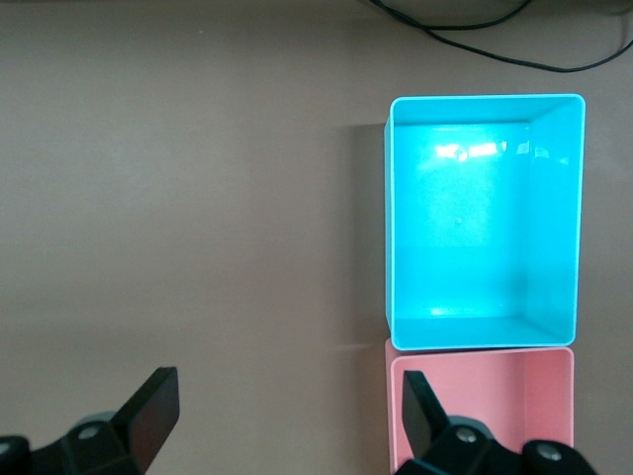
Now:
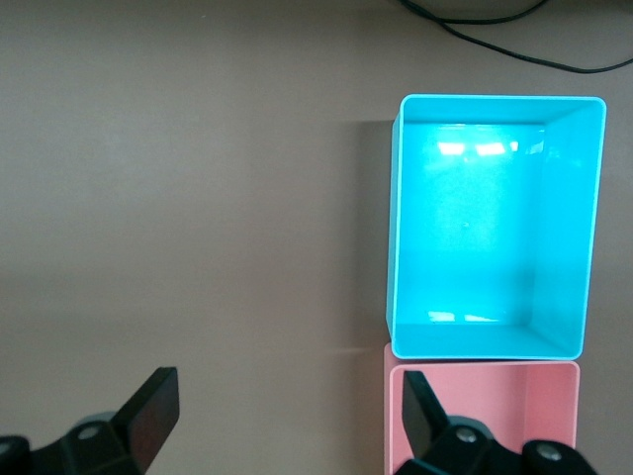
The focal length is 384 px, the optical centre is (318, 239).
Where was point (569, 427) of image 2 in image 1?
[566, 411]
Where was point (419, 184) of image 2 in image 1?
[412, 183]
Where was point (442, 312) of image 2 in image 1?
[440, 306]
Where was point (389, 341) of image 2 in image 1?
[389, 336]
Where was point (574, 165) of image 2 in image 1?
[558, 159]
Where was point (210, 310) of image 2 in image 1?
[215, 312]
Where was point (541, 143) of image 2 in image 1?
[528, 141]
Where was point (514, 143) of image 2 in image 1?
[504, 143]
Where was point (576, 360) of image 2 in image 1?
[569, 346]
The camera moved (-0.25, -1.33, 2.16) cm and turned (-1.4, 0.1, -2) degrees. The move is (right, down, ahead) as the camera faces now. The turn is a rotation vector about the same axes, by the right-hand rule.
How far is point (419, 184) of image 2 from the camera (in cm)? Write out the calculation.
Same point in image 1: (412, 183)
Lens distortion: small
Corrected for the turn = (412, 183) rotated by (1.4, -0.1, 2) degrees = (414, 177)
Parallax in y = 177 − 184 = -7 px, too small to triangulate
Estimated depth ≈ 55.3 cm
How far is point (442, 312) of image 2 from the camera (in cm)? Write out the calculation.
Same point in image 1: (440, 306)
Lens distortion: small
Corrected for the turn = (440, 306) rotated by (1.4, -0.1, 2) degrees = (437, 301)
Parallax in y = 301 − 312 = -11 px
Pixels from centre = 301 − 239 = 62 px
Depth = (focal length × move down − pixels from centre × move ahead) / parallax = (384 × (-1.33) − 62 × 2.16) / (-11) = (-510.72 − 133.92) / (-11) = -644.64 / (-11) = 58.6 cm
